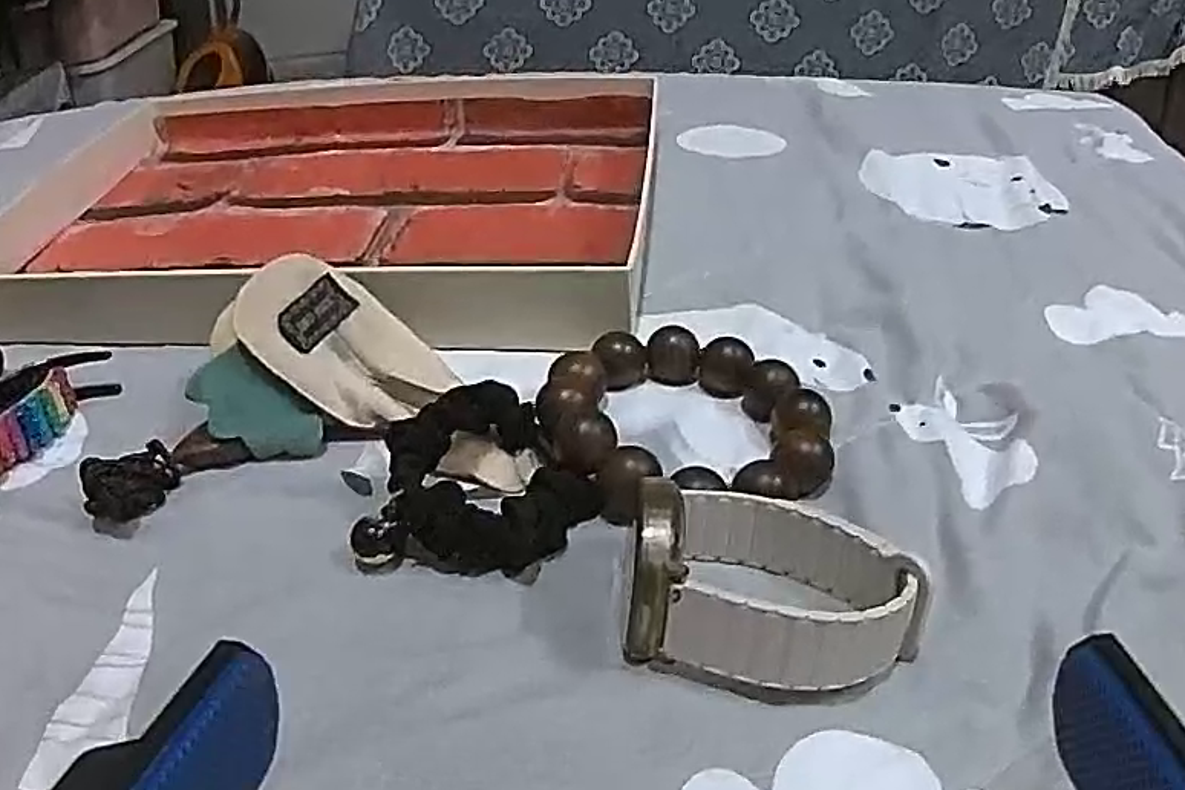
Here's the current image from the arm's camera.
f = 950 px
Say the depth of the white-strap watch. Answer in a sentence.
From the viewpoint of this photo, the white-strap watch is 20.5 centimetres away.
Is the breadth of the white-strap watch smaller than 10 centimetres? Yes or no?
yes
